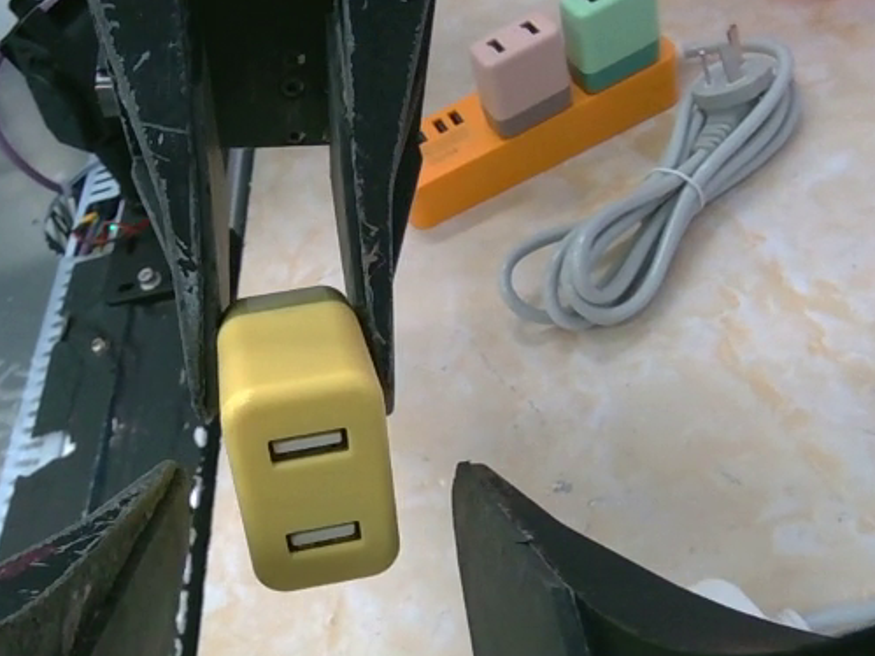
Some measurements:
If the teal adapter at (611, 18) and the yellow plug are sorted by x with reverse=False, which ends up last, the yellow plug or the teal adapter?
A) the yellow plug
B) the teal adapter
B

From this camera angle, which side of the teal adapter should you search to find the yellow plug: right or left?
A) right
B) left
B

